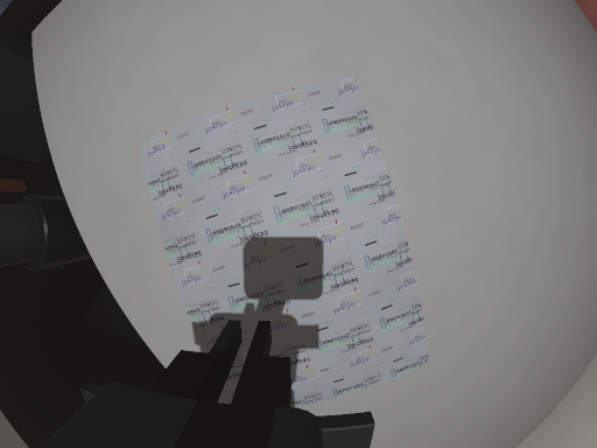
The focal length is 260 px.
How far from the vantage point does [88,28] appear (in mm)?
204

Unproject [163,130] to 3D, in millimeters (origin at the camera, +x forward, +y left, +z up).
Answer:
(213, 126, 87)

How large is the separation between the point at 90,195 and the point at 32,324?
2.05m

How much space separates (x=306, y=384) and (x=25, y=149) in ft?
5.64

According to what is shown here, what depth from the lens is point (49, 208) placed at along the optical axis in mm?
206

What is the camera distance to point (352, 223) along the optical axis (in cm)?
21.9

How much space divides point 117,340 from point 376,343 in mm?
1478

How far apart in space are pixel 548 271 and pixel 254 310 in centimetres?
36.1

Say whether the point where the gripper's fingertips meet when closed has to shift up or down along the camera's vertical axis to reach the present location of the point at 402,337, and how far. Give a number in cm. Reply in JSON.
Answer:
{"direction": "down", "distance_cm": 5.4}

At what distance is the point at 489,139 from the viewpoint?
22.0 centimetres

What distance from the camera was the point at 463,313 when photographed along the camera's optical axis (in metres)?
0.23

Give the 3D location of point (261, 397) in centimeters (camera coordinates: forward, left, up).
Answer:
(6.6, 1.1, -5.1)

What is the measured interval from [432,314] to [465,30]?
33.3 centimetres

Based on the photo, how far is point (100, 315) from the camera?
3.612 feet

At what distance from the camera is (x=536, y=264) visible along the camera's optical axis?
0.23 metres

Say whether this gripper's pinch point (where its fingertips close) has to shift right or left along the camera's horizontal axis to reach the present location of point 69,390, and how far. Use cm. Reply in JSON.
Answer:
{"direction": "left", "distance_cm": 163.0}

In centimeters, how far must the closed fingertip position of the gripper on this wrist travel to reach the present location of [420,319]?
17.5

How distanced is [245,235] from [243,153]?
0.227 ft

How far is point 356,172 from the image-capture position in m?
0.22

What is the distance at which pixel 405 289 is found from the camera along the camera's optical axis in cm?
22.3

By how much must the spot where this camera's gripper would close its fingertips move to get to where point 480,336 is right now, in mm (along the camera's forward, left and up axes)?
(98, -229, -70)

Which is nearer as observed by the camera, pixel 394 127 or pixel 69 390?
pixel 394 127

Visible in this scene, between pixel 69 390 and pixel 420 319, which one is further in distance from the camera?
pixel 69 390

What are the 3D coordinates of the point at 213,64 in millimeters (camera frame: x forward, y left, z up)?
(212, 81, 152)

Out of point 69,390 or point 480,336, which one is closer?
point 480,336
